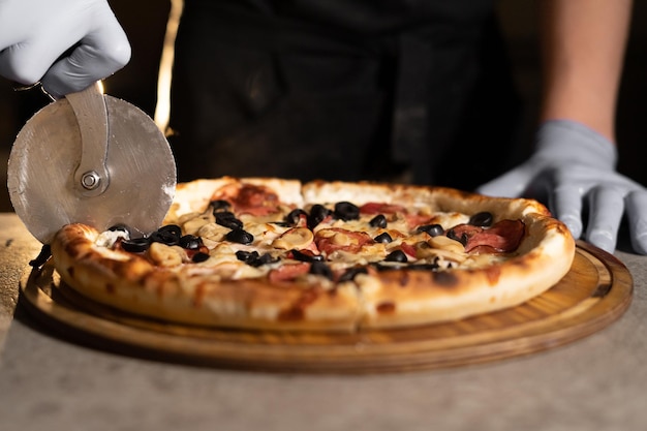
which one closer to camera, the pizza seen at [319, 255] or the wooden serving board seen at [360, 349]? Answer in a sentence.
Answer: The wooden serving board is the nearer one.
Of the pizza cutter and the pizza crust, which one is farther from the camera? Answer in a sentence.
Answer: The pizza cutter, it's more distant.
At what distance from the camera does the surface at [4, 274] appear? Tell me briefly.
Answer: Estimated at 32.1 in.
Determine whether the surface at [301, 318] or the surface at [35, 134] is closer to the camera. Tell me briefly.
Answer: Should be the surface at [301, 318].
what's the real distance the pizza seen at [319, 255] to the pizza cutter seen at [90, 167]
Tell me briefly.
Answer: About 6.2 in.
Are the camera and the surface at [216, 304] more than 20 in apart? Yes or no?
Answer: Yes.
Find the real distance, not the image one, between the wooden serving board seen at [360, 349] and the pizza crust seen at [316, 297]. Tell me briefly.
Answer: approx 1.6 in
